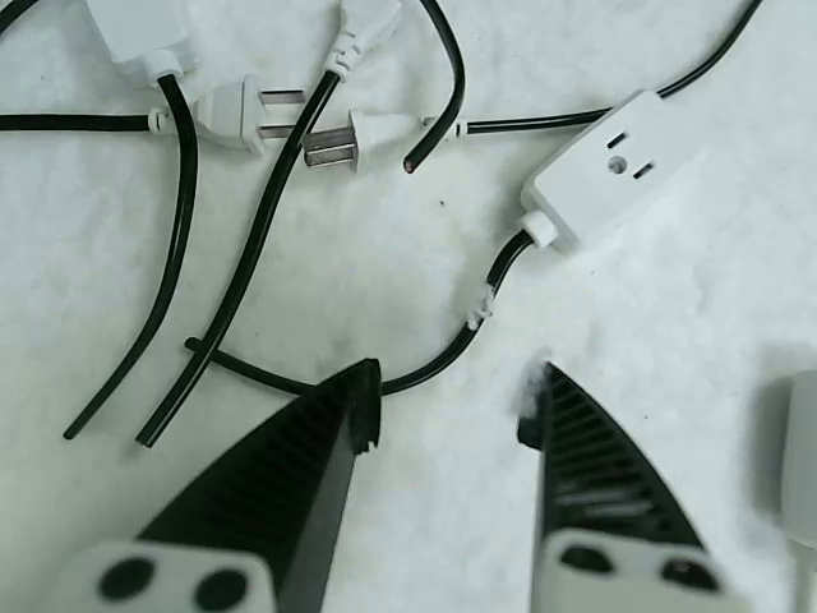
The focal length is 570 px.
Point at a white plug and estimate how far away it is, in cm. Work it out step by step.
Pixel: (146, 35)
Edge pixels: (106, 45), (189, 26)
Span in the image = √((189 − 106)² + (45 − 26)²) = 85 px
Actual span ≈ 2.7 cm
Depth = focal length × actual span ÷ span in the image = 570 × 2.7 ÷ 85 = 18.1 cm
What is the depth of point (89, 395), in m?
0.179
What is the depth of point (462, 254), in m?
0.189
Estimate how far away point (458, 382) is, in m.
0.179
